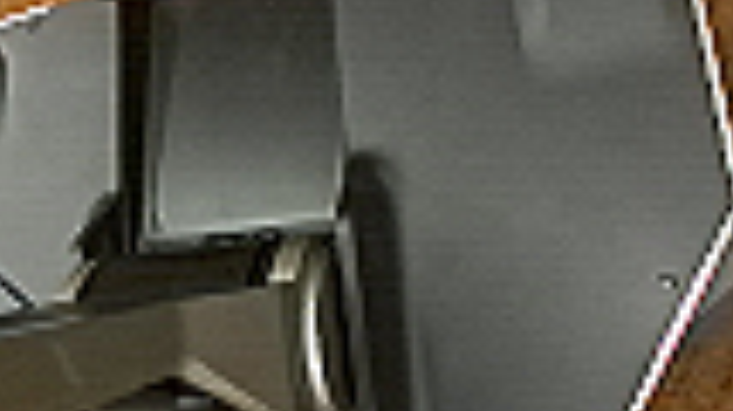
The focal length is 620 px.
Q1. quick q: pixel column 530, row 113 under 20 centimetres from the cam?
A1. No

Q2. How far does the camera sit from pixel column 99, row 133 (centimetres)? Number only.
A2. 49.0

Q3. Where along the depth axis is pixel column 435, row 400, counting from the camera (centimetres)? Number only.
A3. 37.8

Q4. Pixel column 510, row 325: less than 90 centimetres from camera?
A4. Yes

Q5. What's the distance to pixel column 510, row 380 from the camera position (centimetres)? Number only.
A5. 37.3

Q6. When you look at this picture and think about how far things are from the camera, which would you say is nearer, pixel column 400, row 387 or pixel column 181, row 126?
A6. pixel column 400, row 387

Q7. In three-dimensional space, how far apart are pixel column 510, row 380 and pixel column 181, row 126 (centimetres)? Number only.
A7. 32.2

